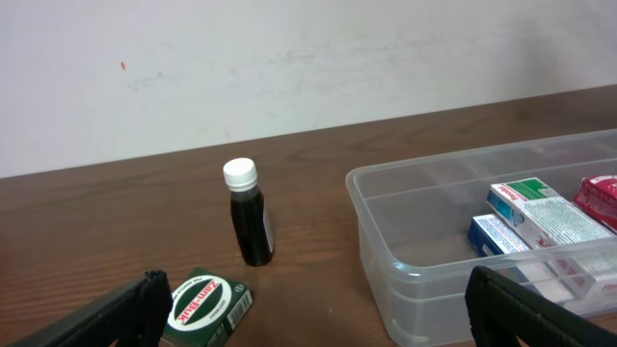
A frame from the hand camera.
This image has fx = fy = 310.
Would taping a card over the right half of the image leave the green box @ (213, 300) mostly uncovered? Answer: yes
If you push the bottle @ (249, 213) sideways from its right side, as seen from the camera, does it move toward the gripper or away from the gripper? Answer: away from the gripper
